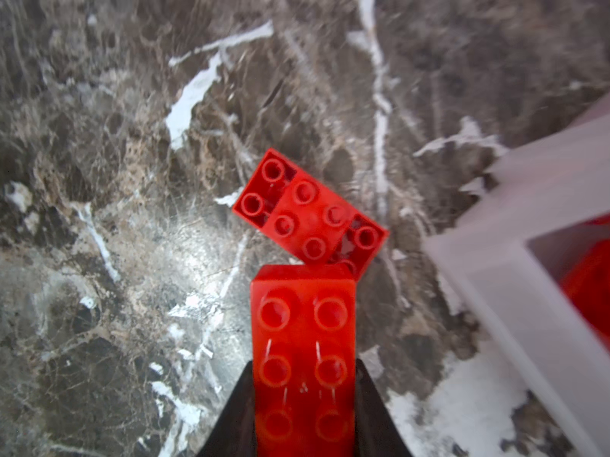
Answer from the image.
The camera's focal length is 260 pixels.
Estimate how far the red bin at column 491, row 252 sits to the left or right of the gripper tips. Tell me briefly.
Around 2.5 inches to the right.
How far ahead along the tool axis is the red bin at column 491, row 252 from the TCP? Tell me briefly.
Around 0.5 inches to go.
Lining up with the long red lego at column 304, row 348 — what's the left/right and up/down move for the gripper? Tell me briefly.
Go 0.0 inches to the right and 1.0 inches up.
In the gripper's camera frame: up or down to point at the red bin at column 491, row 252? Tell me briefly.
Up in the wrist-cam view.
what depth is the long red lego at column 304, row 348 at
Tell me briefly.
Approximately 2.9 inches.
